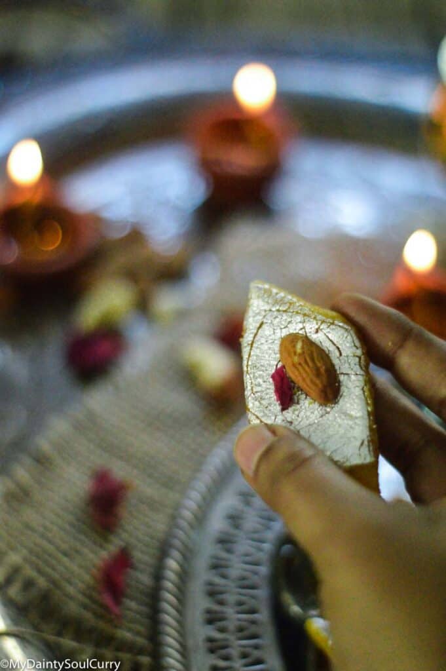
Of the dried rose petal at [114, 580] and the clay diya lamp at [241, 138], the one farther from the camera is the clay diya lamp.
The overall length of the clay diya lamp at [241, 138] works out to 9 cm.
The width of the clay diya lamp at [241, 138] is 6 cm.
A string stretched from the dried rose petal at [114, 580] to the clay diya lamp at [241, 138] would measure 30 cm.
